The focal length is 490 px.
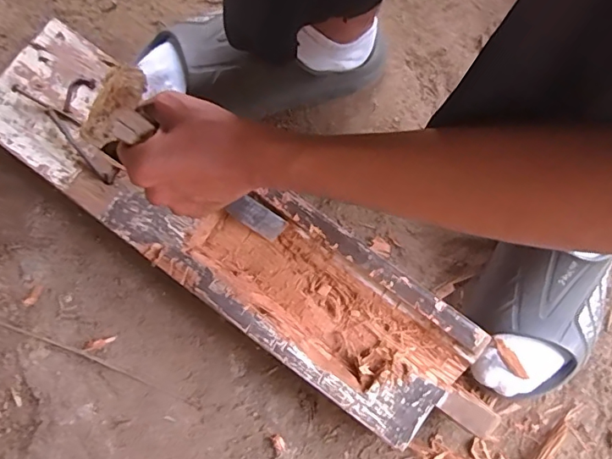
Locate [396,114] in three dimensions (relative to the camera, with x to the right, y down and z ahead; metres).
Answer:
(0.103, -0.129, 0.572)

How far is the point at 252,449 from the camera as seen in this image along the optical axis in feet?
1.557

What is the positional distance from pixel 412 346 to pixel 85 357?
32.9 cm

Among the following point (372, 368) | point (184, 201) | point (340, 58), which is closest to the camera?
point (184, 201)

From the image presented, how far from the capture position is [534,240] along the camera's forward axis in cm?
26.7

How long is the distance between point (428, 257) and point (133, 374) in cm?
33.0

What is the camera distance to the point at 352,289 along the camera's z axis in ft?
1.555

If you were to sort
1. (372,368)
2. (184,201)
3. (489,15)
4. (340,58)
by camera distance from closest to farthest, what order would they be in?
(184,201) < (372,368) < (340,58) < (489,15)

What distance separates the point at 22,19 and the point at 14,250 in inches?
11.06

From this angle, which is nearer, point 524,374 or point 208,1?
point 524,374

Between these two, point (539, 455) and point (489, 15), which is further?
point (489, 15)

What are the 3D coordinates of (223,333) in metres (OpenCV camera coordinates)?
(-0.086, 0.109, 0.506)

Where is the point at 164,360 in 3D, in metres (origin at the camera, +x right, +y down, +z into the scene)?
(-0.144, 0.134, 0.494)

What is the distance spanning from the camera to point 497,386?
47.0 centimetres

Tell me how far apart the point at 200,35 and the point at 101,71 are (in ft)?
0.372

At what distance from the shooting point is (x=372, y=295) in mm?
469

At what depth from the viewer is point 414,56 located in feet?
1.945

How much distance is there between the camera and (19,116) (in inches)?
19.79

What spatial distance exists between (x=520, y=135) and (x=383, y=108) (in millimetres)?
308

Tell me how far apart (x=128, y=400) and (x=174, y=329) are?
0.271ft

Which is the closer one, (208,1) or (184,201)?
(184,201)

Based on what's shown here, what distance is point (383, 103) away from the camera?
57.4cm

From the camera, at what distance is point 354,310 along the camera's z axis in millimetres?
471
